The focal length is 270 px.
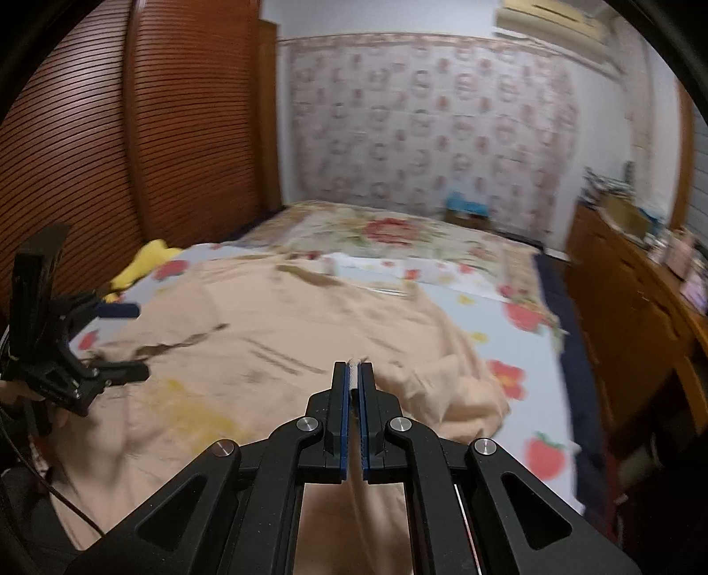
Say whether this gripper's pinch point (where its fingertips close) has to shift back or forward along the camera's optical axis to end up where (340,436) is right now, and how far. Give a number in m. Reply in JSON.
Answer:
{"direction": "back", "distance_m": 0.054}

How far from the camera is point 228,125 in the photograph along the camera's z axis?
3.125 feet

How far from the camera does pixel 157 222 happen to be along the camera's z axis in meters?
0.789

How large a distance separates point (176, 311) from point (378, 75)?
204.8cm

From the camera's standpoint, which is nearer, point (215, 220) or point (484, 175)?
point (215, 220)

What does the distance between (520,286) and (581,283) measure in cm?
99.9

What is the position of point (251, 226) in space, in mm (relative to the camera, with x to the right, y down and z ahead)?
(-454, -338, 1141)

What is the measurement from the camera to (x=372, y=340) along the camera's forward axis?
27.5cm

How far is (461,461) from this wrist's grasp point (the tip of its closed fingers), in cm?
7.1

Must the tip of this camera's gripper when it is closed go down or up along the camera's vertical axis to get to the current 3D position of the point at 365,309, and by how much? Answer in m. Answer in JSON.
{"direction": "up", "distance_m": 0.028}

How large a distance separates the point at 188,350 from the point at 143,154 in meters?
0.863

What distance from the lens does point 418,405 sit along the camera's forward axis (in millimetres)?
150

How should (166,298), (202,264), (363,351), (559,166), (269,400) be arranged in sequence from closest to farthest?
(269,400) < (363,351) < (166,298) < (202,264) < (559,166)

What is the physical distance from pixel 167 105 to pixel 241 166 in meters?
0.530

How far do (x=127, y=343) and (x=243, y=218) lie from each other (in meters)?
1.145

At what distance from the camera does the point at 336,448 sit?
0.072 metres

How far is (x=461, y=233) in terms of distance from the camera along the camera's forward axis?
3.980ft

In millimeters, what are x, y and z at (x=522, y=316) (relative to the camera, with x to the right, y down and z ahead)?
(215, 18, 301)

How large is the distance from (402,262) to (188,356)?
71.8cm

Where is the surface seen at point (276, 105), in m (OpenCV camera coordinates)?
(-0.592, -1.518, 1.665)

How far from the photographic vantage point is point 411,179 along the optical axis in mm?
1853

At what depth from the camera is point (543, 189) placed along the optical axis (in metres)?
1.467

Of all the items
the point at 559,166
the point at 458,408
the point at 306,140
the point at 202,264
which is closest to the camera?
the point at 458,408

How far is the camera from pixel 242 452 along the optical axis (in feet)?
0.218

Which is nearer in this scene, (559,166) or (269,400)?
(269,400)

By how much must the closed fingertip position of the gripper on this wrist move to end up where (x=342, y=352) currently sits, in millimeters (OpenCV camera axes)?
(-11, 12, 131)

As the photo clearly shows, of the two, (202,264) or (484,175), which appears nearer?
(202,264)
